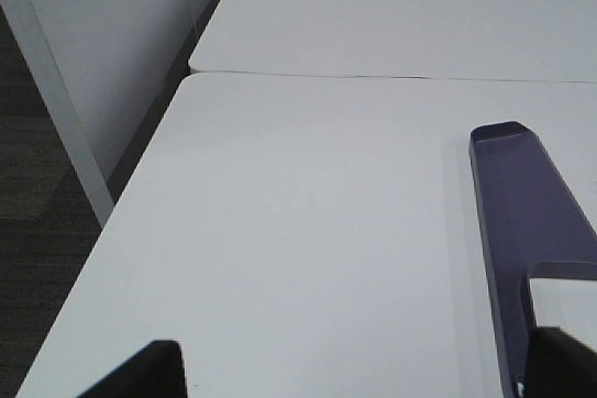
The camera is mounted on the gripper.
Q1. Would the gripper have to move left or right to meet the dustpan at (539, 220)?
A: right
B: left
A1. A

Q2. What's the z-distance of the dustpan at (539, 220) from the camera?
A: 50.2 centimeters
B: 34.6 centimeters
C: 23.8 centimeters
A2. A

